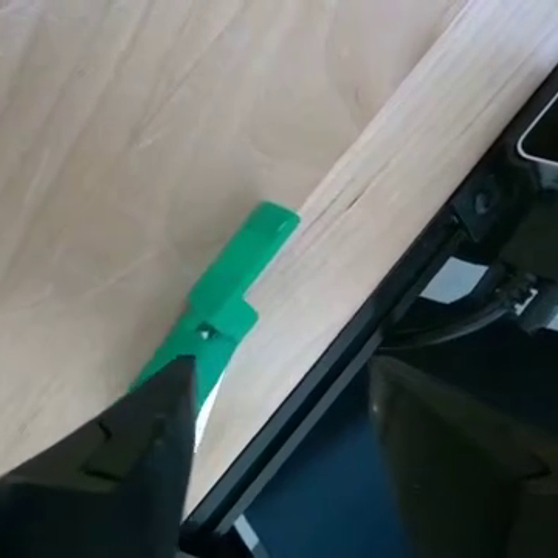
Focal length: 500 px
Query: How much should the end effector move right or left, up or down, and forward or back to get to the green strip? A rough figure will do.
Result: 1 centimeter left, 1 centimeter up, 2 centimeters forward
